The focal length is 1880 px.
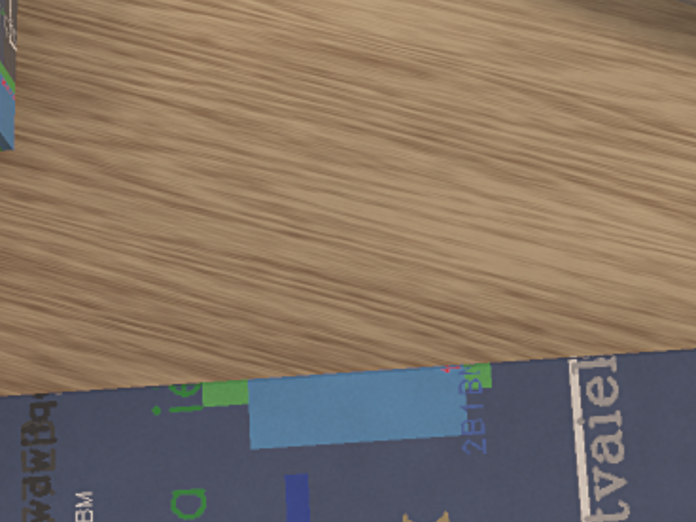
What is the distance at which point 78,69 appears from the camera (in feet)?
1.508

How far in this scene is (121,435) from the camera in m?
0.388

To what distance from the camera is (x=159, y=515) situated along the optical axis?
383mm

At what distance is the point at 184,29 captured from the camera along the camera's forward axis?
1.510 feet

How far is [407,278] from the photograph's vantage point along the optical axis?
0.438m

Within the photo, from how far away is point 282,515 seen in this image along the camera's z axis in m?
0.380

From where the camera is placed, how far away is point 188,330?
439 millimetres

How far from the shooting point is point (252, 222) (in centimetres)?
44.5
